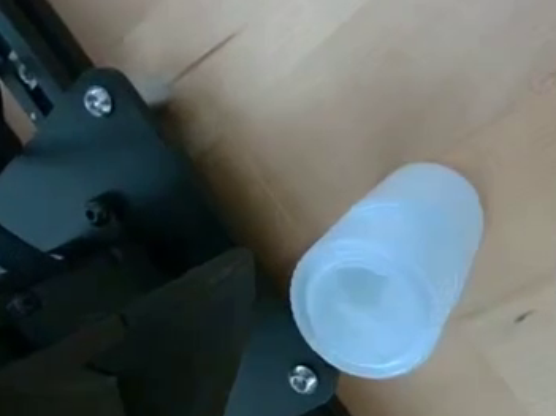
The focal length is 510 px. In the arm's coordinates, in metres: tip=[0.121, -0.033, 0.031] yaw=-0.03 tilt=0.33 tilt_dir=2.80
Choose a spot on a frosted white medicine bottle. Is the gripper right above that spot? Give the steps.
Frosted white medicine bottle: pixel (382, 290)
Where the gripper would land: (403, 275)
Offset right in the picture: about -0.002 m
Offset up in the picture: about 0.001 m
Picture right, in the arm's axes = (cos(yaw), sin(yaw)) = (cos(-0.03), sin(-0.03)) = (1.000, -0.030)
Picture up, in the arm's axes = (-sin(yaw), cos(yaw)) = (0.030, 1.000)
Move = offset right * picture right + offset up * picture up = -0.002 * (1.000, -0.030) + 0.001 * (0.030, 1.000) = (-0.002, 0.001) m
Target = tip + move = (0.121, -0.033) + (-0.002, 0.001) = (0.119, -0.032) m
Distance to move = sqrt((-0.002)^2 + 0.001^2) = 0.002 m
Lined up (within 0.02 m)? 0.002 < 0.02, so yes
